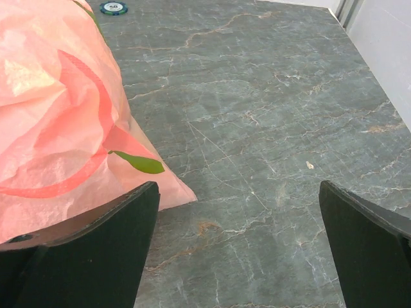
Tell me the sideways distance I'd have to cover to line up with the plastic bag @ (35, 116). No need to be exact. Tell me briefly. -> Measured sideways from the fingers, the position of the plastic bag @ (35, 116) is 0.08 m left.
